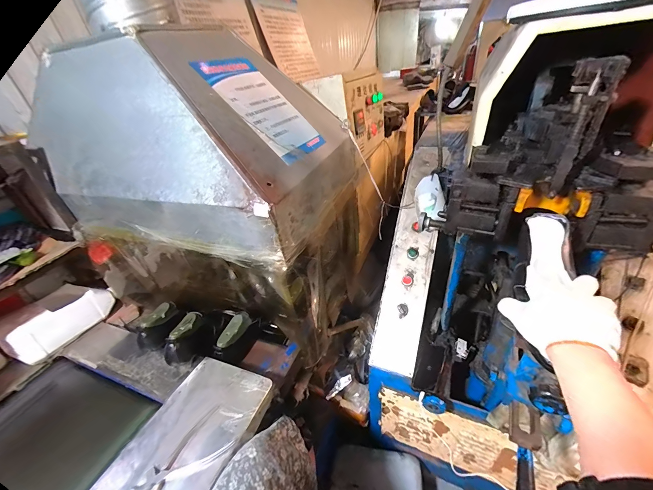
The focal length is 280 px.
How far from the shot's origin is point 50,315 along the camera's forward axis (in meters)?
0.835

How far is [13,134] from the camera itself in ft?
2.760

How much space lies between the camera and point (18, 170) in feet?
2.480

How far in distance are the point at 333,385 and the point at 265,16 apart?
7.806ft

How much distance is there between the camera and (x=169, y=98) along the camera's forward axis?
1.873 ft

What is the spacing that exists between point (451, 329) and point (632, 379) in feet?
1.353

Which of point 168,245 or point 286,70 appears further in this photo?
point 286,70

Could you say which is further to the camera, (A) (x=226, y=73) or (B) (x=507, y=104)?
(B) (x=507, y=104)

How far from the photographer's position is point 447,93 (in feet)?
5.334

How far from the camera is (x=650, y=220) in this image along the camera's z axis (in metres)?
0.517

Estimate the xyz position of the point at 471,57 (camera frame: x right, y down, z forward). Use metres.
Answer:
(0.766, -0.995, 1.493)

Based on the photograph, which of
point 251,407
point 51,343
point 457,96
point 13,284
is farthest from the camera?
point 457,96

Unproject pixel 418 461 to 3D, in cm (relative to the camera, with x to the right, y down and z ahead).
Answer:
(33.3, 78.6, 102.6)

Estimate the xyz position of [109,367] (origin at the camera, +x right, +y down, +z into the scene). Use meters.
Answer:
(-0.609, 0.343, 0.790)

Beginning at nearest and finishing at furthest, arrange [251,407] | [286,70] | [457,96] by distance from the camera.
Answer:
[251,407] → [457,96] → [286,70]

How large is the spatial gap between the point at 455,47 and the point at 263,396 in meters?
0.968

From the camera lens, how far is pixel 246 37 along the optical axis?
1.748 meters

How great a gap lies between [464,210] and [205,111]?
0.608 m

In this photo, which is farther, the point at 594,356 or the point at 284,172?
the point at 284,172

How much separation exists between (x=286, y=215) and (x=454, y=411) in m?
0.706

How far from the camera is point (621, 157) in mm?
517

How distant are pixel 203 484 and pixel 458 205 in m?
0.772

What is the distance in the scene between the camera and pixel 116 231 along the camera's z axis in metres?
0.795
